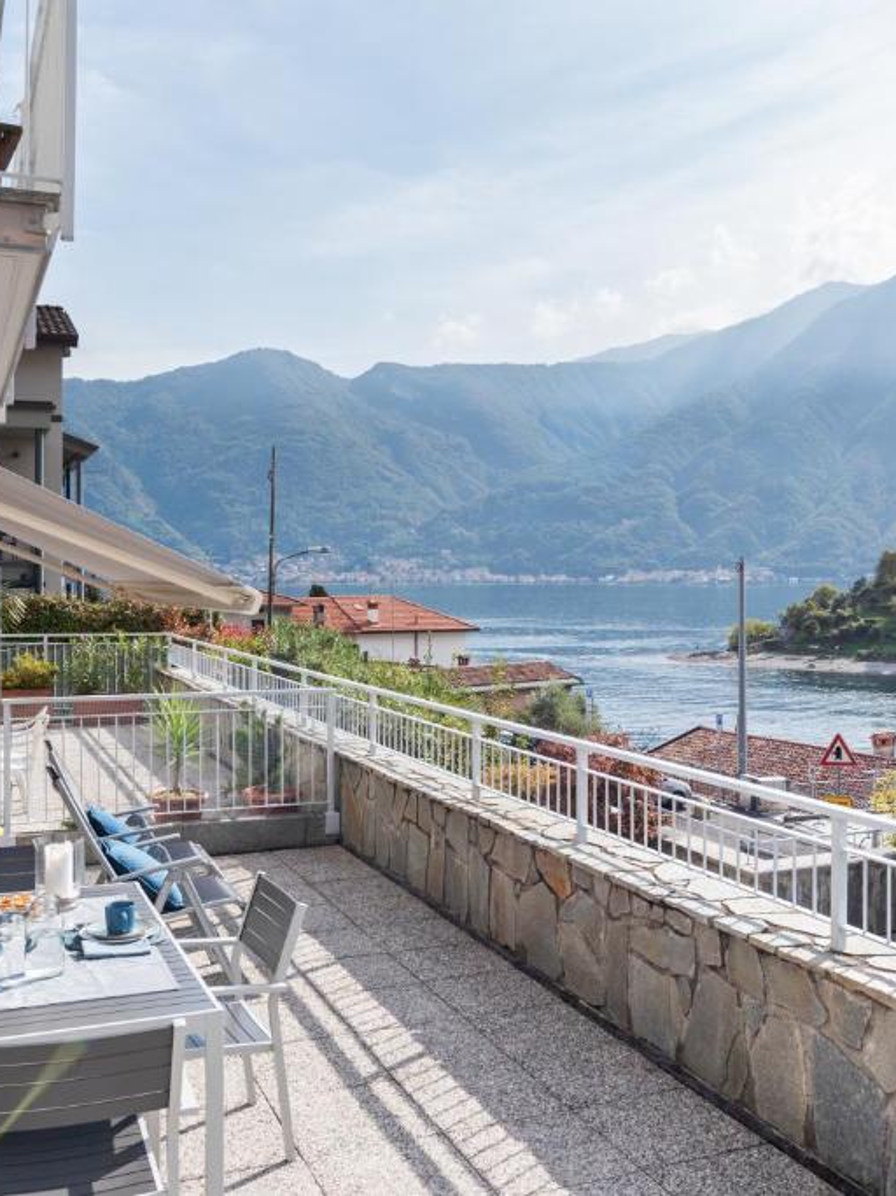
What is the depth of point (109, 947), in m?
4.082
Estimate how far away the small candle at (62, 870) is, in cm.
459.0
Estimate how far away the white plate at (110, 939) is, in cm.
418.4
